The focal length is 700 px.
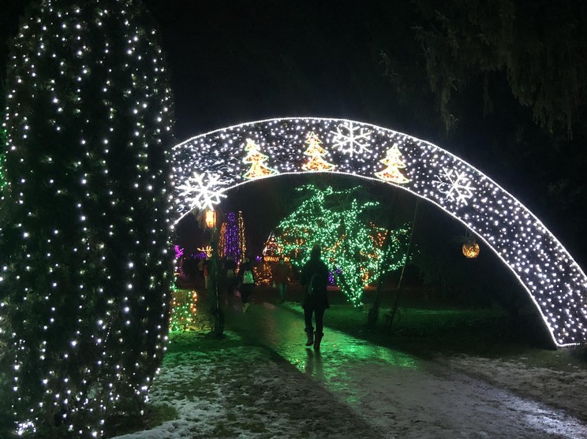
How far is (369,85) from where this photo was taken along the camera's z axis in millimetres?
16315

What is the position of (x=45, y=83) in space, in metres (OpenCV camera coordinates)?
(-2.26, -1.24, 6.30)

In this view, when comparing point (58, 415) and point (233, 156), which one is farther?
point (233, 156)

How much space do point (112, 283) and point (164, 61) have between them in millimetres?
2560

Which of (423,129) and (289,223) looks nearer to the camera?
(423,129)

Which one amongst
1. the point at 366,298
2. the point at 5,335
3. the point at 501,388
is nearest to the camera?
the point at 5,335

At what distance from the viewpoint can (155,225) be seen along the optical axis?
7.02 meters

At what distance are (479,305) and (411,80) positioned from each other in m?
7.39

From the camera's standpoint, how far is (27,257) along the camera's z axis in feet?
20.0

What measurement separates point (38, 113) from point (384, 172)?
6.63 meters

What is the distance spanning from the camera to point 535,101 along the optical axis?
43.0 feet

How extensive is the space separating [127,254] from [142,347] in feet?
3.05

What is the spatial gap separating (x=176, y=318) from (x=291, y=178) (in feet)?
27.1

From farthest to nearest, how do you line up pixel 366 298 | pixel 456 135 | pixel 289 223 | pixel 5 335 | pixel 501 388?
pixel 366 298 > pixel 289 223 > pixel 456 135 > pixel 501 388 > pixel 5 335

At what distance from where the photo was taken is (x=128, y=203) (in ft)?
22.1

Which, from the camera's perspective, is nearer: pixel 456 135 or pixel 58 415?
pixel 58 415

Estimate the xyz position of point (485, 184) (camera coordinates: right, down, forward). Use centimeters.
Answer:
(322, -60, 1179)

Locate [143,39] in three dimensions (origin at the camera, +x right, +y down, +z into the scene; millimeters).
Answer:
(-1555, -1861, 7167)

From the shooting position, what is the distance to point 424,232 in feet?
55.5

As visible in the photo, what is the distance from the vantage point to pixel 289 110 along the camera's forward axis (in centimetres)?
1964

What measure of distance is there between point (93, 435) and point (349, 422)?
2.41 m

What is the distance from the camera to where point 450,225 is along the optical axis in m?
16.8

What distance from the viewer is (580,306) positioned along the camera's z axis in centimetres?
1139
